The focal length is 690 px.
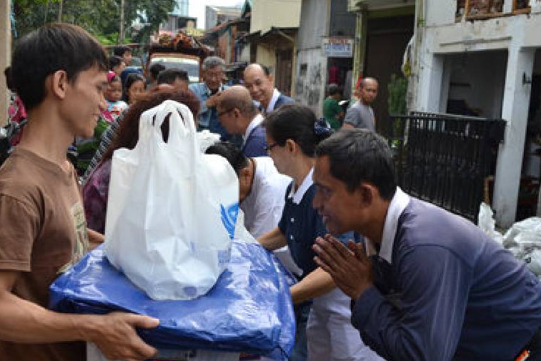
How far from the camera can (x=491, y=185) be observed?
1017 cm

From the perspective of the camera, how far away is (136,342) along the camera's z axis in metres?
1.65

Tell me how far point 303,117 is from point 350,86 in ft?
60.6

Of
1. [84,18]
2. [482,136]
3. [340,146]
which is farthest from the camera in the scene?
[84,18]

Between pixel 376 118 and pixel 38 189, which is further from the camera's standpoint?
pixel 376 118

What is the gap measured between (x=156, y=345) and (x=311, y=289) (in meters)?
1.05

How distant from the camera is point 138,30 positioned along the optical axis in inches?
1673

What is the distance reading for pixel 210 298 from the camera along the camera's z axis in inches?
71.2

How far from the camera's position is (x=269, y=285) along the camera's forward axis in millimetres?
2032

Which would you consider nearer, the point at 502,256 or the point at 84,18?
the point at 502,256

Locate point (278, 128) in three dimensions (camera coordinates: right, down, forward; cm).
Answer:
(4, -24, 320)

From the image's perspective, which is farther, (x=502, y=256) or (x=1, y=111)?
(x=1, y=111)

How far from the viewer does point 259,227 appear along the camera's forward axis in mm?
3826

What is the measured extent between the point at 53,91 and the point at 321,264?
3.11ft

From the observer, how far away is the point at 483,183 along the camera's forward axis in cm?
885

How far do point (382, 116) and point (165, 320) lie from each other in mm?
19067

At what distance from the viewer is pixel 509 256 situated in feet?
7.29

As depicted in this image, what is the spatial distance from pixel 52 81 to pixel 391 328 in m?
1.18

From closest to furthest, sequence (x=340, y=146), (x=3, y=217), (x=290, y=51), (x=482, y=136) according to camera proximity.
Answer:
(x=3, y=217) → (x=340, y=146) → (x=482, y=136) → (x=290, y=51)

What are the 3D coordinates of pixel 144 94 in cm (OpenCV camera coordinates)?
(-73, -50, 401)

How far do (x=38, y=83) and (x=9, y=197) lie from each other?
342mm

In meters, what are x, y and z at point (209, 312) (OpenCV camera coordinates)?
(-0.16, 0.33, 1.72)

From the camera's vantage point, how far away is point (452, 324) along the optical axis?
6.39 ft
